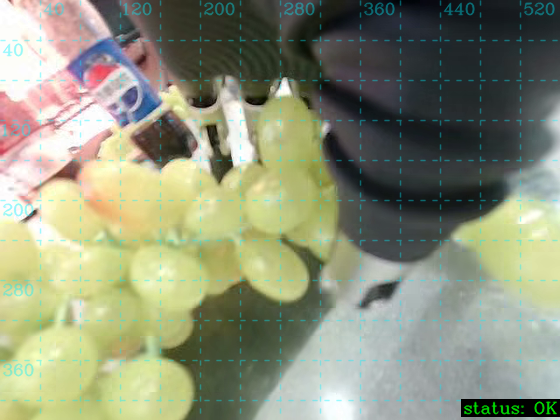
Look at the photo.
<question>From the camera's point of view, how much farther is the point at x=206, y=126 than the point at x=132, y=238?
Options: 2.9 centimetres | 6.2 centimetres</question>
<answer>2.9 centimetres</answer>
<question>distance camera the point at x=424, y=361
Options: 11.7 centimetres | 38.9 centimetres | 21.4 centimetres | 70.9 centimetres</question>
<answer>11.7 centimetres</answer>
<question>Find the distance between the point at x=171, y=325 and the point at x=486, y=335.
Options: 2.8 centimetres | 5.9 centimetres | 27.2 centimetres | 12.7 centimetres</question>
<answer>12.7 centimetres</answer>
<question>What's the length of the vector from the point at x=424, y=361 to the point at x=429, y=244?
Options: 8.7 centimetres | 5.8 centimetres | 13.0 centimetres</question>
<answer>8.7 centimetres</answer>
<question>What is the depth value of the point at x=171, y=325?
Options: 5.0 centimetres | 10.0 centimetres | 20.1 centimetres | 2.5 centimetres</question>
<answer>10.0 centimetres</answer>
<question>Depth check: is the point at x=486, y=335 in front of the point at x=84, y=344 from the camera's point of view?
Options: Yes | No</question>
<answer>No</answer>
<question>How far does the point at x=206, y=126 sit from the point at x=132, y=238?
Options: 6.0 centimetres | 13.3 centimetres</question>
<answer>6.0 centimetres</answer>
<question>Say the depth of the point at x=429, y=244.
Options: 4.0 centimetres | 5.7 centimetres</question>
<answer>5.7 centimetres</answer>
